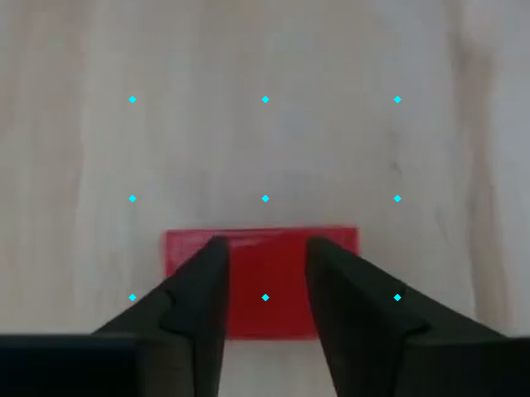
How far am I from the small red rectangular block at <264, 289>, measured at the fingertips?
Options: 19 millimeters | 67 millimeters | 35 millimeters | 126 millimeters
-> 19 millimeters
